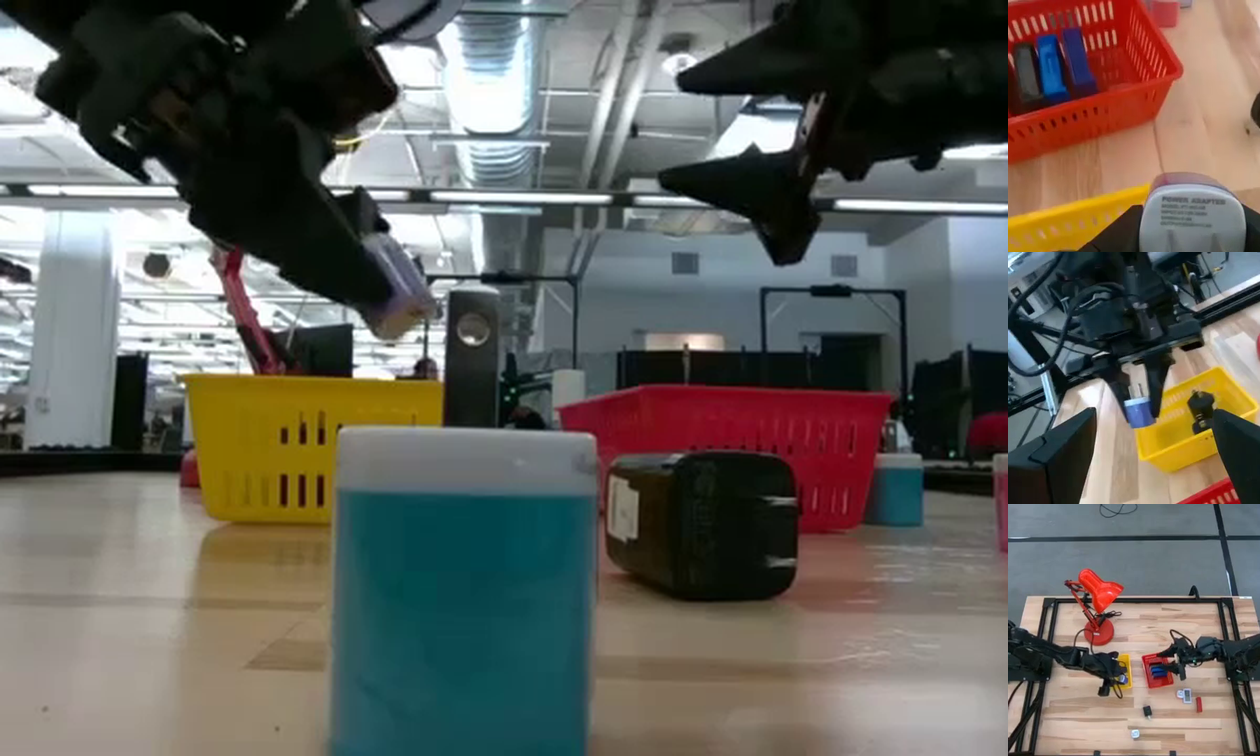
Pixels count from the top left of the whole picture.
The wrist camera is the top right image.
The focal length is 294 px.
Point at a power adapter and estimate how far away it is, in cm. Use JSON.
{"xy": [1191, 230], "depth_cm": 8.2}
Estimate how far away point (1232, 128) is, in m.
0.242
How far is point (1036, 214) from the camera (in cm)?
14.4
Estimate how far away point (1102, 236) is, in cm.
7.7
